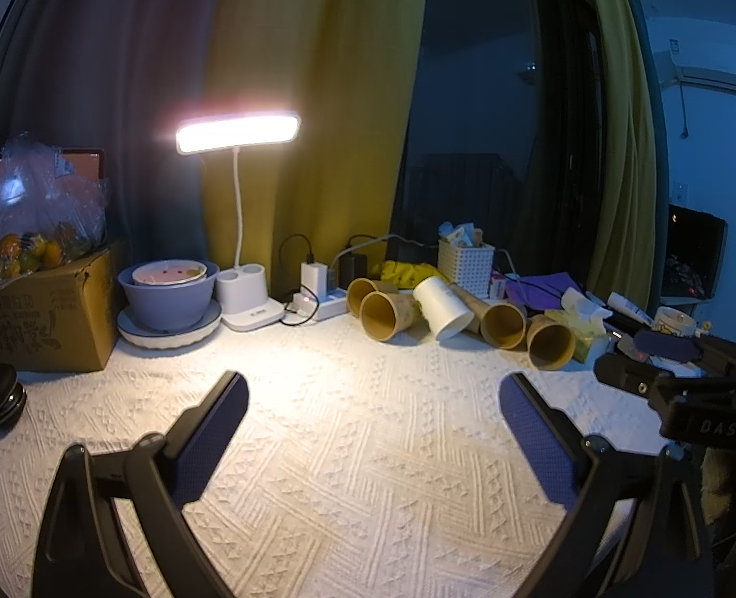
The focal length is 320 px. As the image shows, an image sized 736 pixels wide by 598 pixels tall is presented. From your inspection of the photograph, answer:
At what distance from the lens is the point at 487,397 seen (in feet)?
1.14

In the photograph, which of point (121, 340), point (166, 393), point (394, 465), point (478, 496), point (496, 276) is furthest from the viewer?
point (496, 276)

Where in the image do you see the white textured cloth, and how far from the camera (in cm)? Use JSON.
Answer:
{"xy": [374, 471], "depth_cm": 24.3}

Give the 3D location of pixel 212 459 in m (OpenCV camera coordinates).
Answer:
(-0.047, 0.049, 0.078)

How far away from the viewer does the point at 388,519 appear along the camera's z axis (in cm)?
19.5

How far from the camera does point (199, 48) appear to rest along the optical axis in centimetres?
31.0

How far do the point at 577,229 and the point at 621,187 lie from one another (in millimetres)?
261

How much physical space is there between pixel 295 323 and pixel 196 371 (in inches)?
7.79

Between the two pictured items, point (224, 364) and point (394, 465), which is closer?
point (394, 465)

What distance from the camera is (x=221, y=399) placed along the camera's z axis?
0.294 feet

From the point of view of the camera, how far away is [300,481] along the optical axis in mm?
224

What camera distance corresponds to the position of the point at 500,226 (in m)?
1.08

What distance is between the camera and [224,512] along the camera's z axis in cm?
17.9

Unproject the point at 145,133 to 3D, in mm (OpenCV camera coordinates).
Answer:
(-358, -262, 364)

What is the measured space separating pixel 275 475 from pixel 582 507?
9.47 inches

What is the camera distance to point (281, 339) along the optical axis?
45.2 cm

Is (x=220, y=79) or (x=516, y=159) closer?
(x=220, y=79)

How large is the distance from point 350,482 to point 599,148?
1329mm
